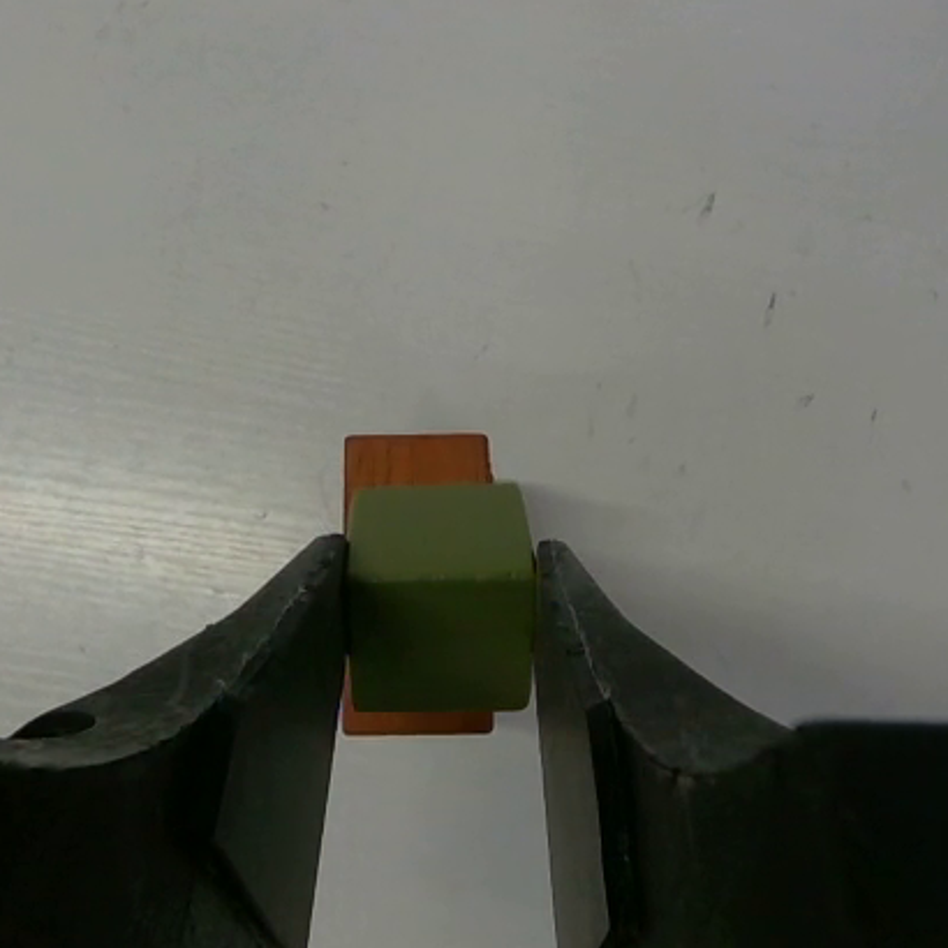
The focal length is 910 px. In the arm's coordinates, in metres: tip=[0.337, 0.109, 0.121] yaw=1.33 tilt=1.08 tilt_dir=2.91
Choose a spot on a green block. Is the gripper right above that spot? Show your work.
Green block: pixel (442, 586)
Where the gripper would land: (440, 563)
Error right in the image ≈ 0.001 m
Error up in the image ≈ -0.004 m
Image right, in the arm's axes = (cos(yaw), sin(yaw)) = (cos(1.33), sin(1.33)) = (0.238, 0.971)
Image up, in the arm's axes = (-sin(yaw), cos(yaw)) = (-0.971, 0.238)
Move = error right · image right + error up · image up = 0.001 · (0.238, 0.971) + (-0.004) · (-0.971, 0.238) = (0.004, 0.000) m
New position = tip + move = (0.337, 0.109) + (0.004, 0.000) = (0.341, 0.109) m
Length of the move = √(0.004² + 0.000²) = 0.004 m
Lined up (within 0.02 m)? 0.004 < 0.02, so yes
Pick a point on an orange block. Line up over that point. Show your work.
Orange block: pixel (375, 458)
Where the gripper would land: (440, 563)
Error right in the image ≈ -0.016 m
Error up in the image ≈ 0.024 m
Image right, in the arm's axes = (cos(yaw), sin(yaw)) = (cos(1.33), sin(1.33)) = (0.238, 0.971)
Image up, in the arm's axes = (-sin(yaw), cos(yaw)) = (-0.971, 0.238)
Move = error right · image right + error up · image up = -0.016 · (0.238, 0.971) + 0.024 · (-0.971, 0.238) = (-0.027, -0.010) m
New position = tip + move = (0.337, 0.109) + (-0.027, -0.010) = (0.310, 0.099) m
Length of the move = √((-0.027)² + (-0.010)²) = 0.029 m
Already lined up (within 0.02 m)? 0.029 ≥ 0.02, so no
